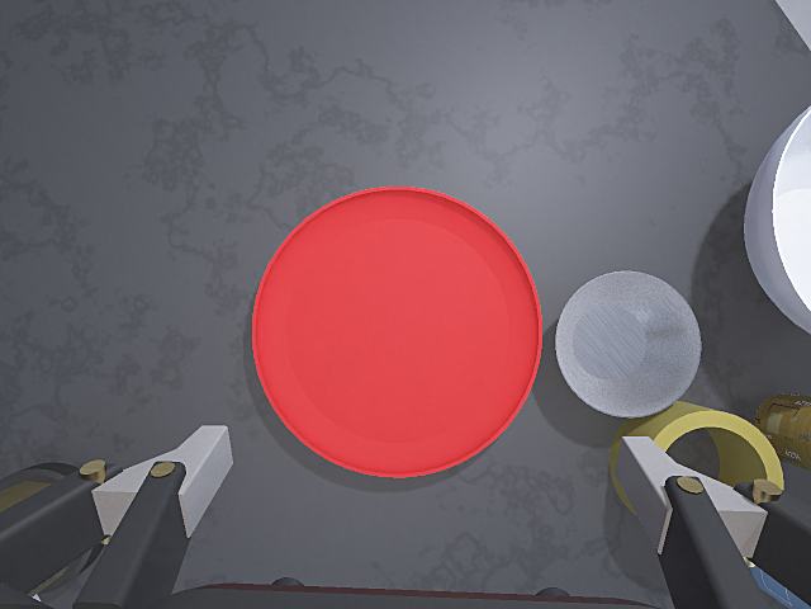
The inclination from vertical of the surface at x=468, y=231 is 66 degrees.
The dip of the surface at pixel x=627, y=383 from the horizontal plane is 46 degrees.
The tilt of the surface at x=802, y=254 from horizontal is 0 degrees.
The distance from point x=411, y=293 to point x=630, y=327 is 17.4 cm.
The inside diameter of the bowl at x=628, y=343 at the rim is 10.3 cm.
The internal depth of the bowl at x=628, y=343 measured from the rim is 3.1 cm.
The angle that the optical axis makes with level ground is 87 degrees.
